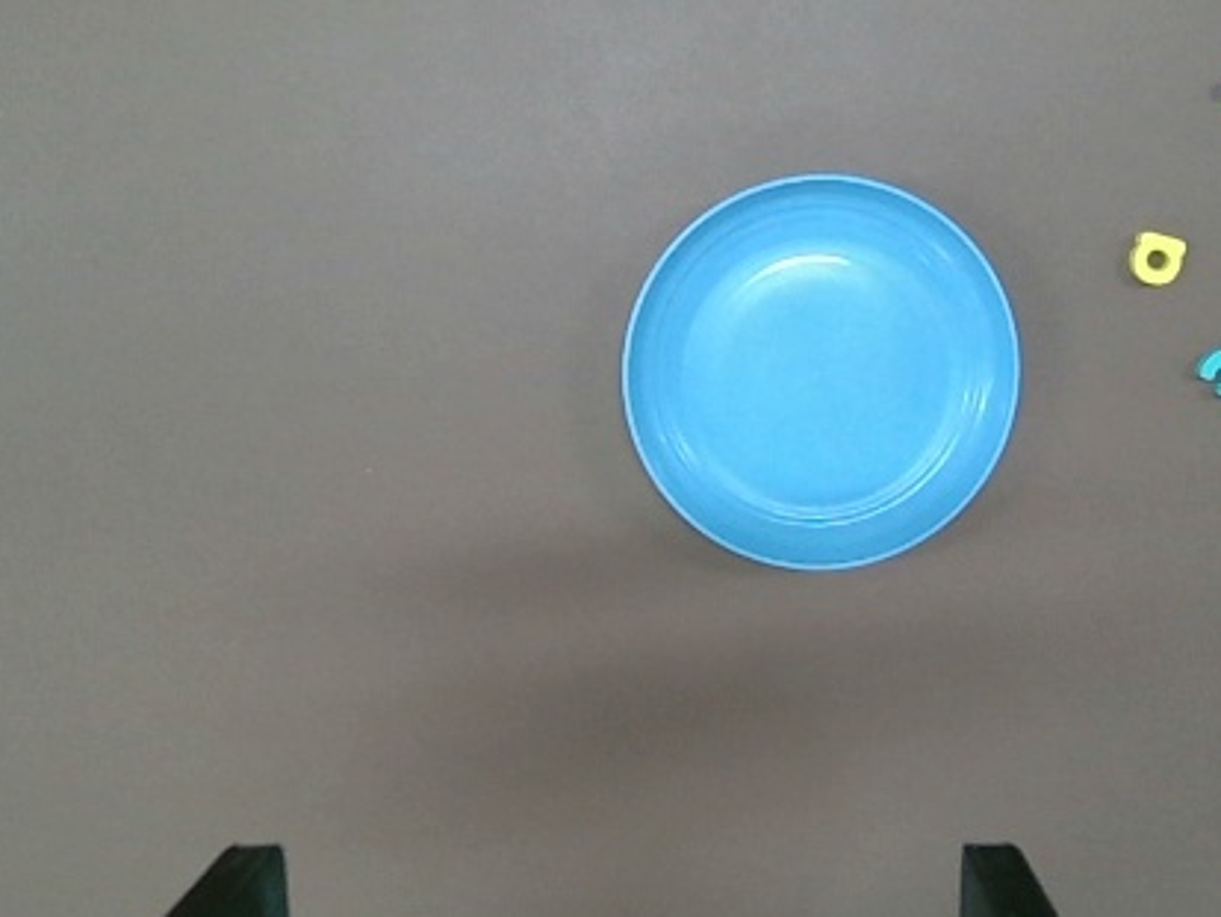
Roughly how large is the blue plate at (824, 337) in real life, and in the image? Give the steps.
Real size ≈ 19.7 cm
Edges: (623, 371), (1018, 371)
Size in pixels = 1018 − 623 = 395 px
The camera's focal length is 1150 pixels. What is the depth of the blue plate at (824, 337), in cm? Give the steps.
Depth = focal length × real size / size in pixels = 1150 × 19.7 / 395 = 57.4 cm
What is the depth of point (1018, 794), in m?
0.629
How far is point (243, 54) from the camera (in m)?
0.567
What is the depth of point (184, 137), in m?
0.573
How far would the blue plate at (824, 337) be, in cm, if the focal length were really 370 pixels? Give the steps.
Depth = focal length × real size / size in pixels = 370 × 19.7 / 395 = 18.5 cm
